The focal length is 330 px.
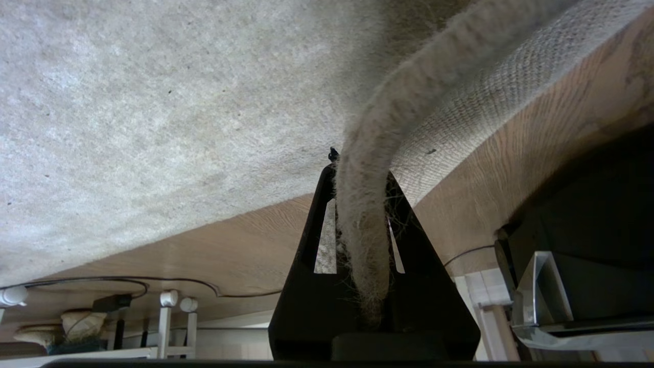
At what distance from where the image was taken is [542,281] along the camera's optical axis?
1.863ft

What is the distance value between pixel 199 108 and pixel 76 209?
0.28 meters

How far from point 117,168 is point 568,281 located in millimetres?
637

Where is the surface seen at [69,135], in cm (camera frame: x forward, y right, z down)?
(30.4, -24.0, -4.9)

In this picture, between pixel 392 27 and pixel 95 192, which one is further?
pixel 95 192

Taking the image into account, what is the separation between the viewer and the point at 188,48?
0.24m

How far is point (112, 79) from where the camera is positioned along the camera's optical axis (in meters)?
0.25

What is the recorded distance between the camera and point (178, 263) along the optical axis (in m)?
0.74

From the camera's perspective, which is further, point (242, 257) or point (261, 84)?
point (242, 257)

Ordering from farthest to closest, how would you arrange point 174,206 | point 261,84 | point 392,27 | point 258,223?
point 258,223 > point 174,206 > point 261,84 > point 392,27

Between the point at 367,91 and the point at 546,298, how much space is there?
0.52 meters

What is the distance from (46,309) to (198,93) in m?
1.19

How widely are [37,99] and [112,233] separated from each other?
1.051ft

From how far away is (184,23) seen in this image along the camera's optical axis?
0.716 ft

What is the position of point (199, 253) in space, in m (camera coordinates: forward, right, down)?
(0.691, -0.269, 0.136)

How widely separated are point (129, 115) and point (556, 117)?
449mm

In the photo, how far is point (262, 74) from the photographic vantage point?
26.5 cm

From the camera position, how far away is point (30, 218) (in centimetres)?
44.7

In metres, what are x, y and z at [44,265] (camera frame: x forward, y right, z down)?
(0.628, -0.542, 0.147)

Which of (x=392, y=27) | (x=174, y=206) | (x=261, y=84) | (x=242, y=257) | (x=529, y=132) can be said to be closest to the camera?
(x=392, y=27)

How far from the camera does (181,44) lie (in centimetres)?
23.2

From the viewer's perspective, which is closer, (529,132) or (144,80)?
(144,80)

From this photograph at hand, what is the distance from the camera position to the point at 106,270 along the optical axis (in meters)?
0.73
